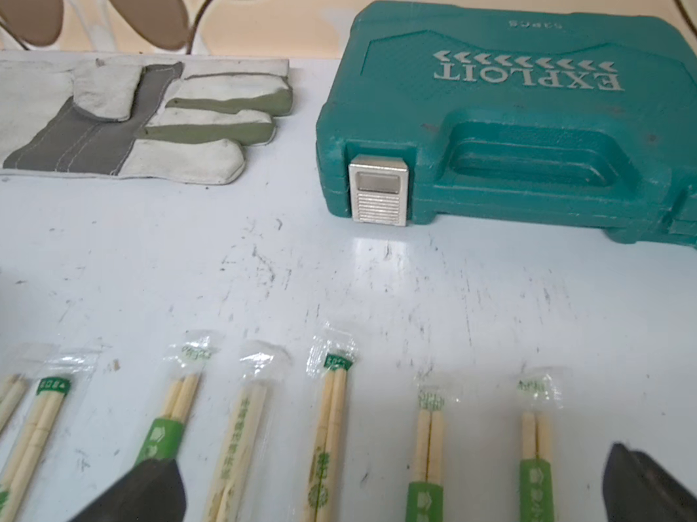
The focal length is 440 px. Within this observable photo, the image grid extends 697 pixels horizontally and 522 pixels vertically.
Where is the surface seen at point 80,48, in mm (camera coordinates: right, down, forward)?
(-254, -190, 432)

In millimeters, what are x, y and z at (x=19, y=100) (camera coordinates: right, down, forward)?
(-250, -116, 353)

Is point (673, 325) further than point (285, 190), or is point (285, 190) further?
point (285, 190)

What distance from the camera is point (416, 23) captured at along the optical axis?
30.7 cm

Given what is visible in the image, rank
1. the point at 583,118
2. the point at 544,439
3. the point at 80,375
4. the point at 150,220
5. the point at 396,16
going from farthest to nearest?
the point at 396,16
the point at 150,220
the point at 583,118
the point at 80,375
the point at 544,439

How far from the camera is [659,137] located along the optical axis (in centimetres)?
22.2

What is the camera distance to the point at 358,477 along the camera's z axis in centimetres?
17.9

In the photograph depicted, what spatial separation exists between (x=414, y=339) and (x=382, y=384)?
0.028 m

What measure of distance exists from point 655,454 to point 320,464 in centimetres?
13.8

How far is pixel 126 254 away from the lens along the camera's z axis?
25.8 centimetres

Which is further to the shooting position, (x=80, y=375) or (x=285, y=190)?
(x=285, y=190)

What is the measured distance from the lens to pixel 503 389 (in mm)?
198

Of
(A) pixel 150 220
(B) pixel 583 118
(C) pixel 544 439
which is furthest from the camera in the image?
(A) pixel 150 220

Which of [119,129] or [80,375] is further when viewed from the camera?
[119,129]

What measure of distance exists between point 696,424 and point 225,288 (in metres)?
0.229

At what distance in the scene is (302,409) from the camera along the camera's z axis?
196 mm

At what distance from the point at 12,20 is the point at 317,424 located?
18.18 inches

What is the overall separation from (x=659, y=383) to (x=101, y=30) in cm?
50.3

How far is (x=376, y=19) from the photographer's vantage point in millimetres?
315

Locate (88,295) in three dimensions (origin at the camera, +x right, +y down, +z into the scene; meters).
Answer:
(-0.133, 0.016, 0.241)

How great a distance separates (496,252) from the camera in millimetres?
246

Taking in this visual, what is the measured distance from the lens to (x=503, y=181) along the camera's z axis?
23.3 centimetres

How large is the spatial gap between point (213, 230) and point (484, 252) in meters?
0.159
